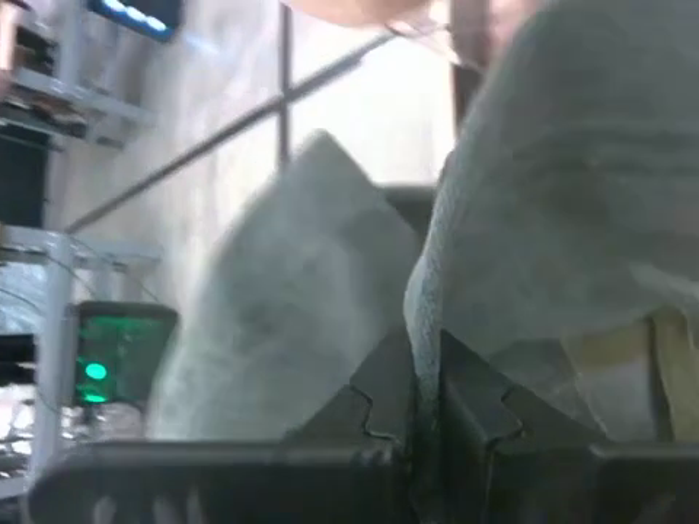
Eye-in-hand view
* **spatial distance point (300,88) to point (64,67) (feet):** 5.6
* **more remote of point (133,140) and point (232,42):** point (133,140)
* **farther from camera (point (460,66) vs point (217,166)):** point (217,166)
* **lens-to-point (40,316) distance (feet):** 8.4
